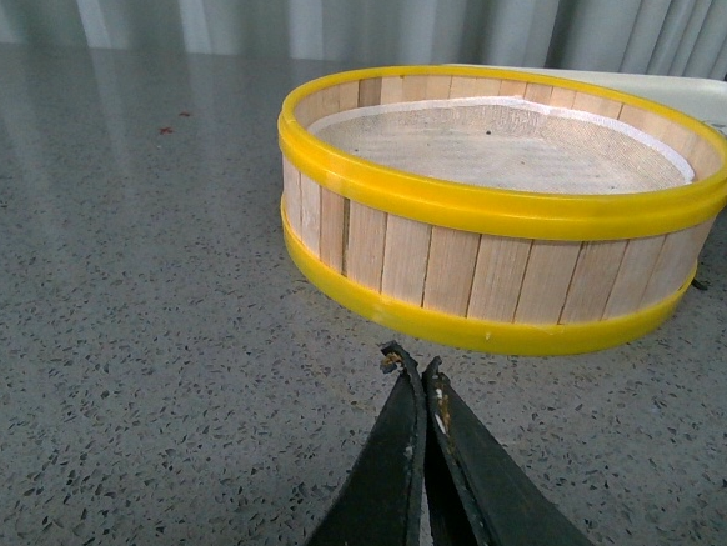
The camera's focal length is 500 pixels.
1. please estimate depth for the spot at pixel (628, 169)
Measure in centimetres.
29.7
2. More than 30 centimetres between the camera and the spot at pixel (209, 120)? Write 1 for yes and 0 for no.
1
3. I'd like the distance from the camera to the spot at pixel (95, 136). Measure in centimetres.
39.5
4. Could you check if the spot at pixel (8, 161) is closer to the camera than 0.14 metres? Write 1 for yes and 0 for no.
0
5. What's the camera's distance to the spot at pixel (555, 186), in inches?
10.8
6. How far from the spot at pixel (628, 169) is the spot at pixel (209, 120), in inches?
13.3
